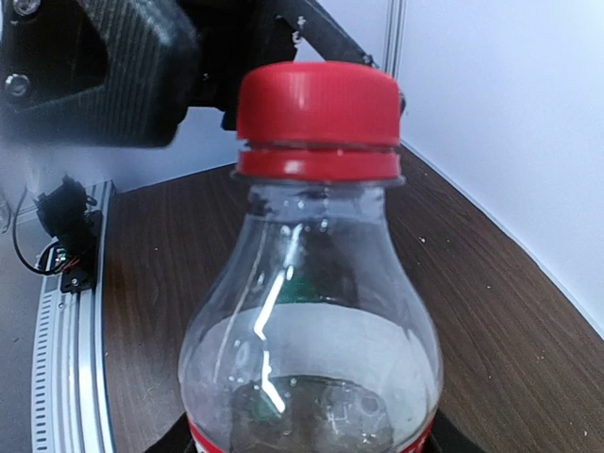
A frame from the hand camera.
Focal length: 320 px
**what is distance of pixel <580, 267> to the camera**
Around 0.408 meters.

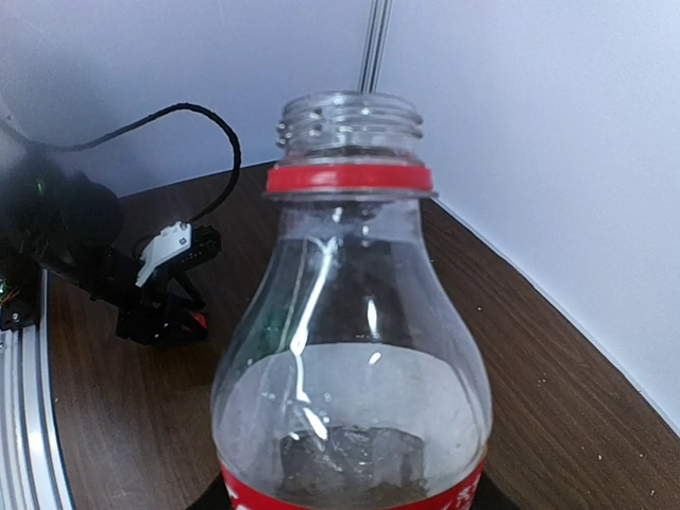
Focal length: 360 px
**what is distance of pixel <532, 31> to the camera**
Around 0.441 meters.

